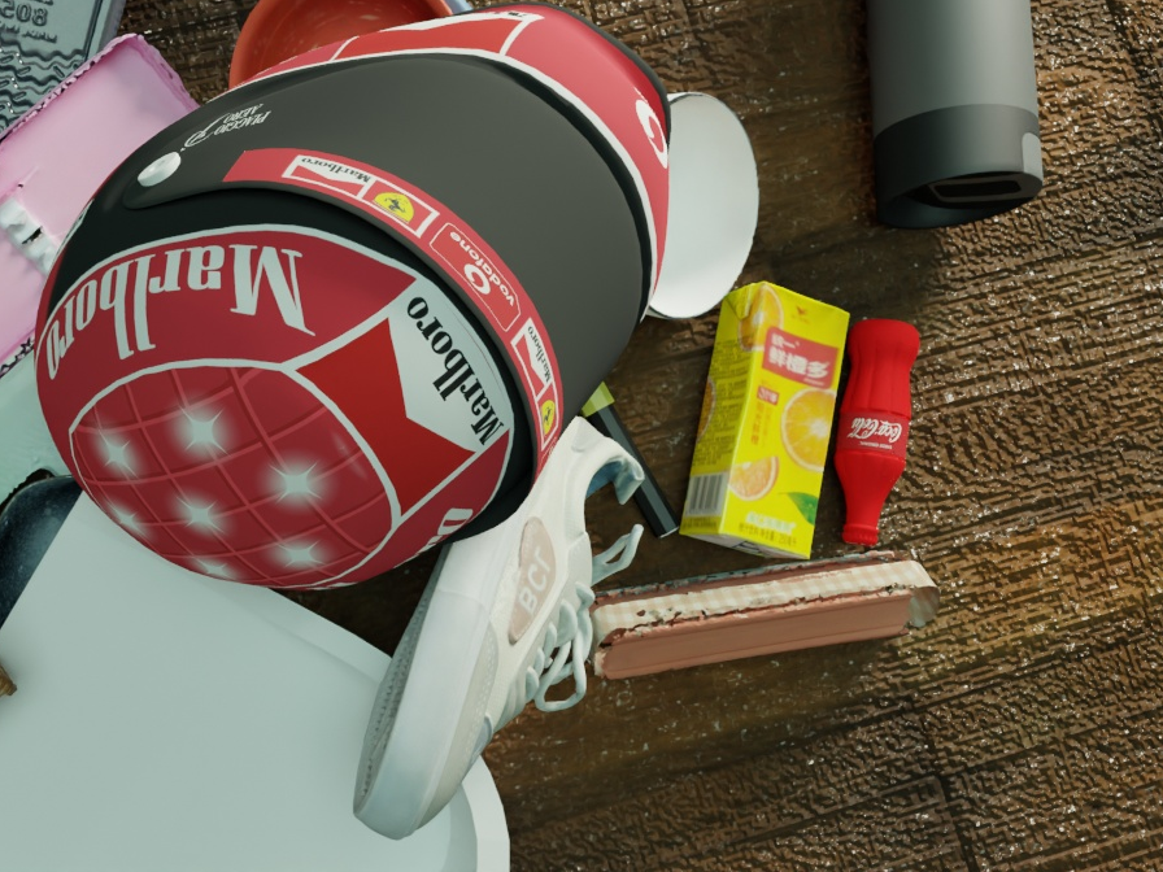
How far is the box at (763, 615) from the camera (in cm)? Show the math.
Edges: (596, 637), (936, 586)
True size across the line of sight ≈ 17.9 cm
Apparent size = √((936 − 596)² + (637 − 586)²) = 344 px
Focal length ≈ 1190 px
Depth = focal length × true size ÷ apparent size = 1190 × 17.9 ÷ 344 = 61.9 cm
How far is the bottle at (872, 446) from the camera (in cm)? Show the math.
Edges: (887, 319), (857, 544)
True size across the line of sight ≈ 12.1 cm
Apparent size = √((887 − 857)² + (544 − 319)²) = 227 px
Depth = focal length × true size ÷ apparent size = 1190 × 12.1 ÷ 227 = 63.4 cm
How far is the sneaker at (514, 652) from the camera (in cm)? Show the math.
Edges: (586, 420), (391, 838)
True size across the line of sight ≈ 21.0 cm
Apparent size = √((586 − 391)² + (838 − 420)²) = 461 px
Depth = focal length × true size ÷ apparent size = 1190 × 21.0 ÷ 461 = 54.2 cm
